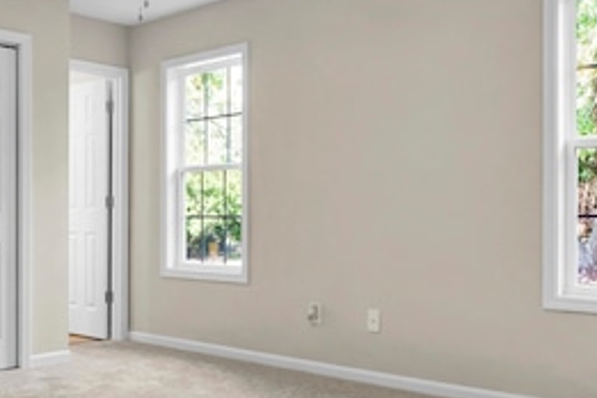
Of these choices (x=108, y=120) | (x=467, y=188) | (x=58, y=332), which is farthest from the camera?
(x=108, y=120)

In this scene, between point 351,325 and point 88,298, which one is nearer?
point 351,325

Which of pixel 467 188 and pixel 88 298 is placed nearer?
pixel 467 188

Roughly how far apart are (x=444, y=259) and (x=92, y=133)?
3.29 m

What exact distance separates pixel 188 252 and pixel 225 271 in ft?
1.62

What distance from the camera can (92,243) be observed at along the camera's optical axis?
21.3 ft

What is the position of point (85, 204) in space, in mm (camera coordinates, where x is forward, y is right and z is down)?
(6531, -1737, 52)

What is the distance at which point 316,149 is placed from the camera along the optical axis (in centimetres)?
513

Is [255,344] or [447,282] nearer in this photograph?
[447,282]

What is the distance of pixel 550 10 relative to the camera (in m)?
4.10

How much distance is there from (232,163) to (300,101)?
803mm

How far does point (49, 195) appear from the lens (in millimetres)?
5343

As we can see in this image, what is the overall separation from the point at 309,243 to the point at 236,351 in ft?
3.25

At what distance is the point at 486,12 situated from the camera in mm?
4352

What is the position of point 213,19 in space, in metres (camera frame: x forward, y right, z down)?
(5.80, -0.61, -1.27)

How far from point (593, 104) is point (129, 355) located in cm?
343

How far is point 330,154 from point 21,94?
6.64ft

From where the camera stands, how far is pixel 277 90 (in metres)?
5.38

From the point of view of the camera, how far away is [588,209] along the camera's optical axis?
4.07m

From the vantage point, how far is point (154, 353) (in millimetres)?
5711

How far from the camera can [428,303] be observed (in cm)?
455

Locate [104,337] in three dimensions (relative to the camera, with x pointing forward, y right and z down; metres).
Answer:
(6.35, -1.55, 1.11)

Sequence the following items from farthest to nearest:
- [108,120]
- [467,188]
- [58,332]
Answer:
1. [108,120]
2. [58,332]
3. [467,188]
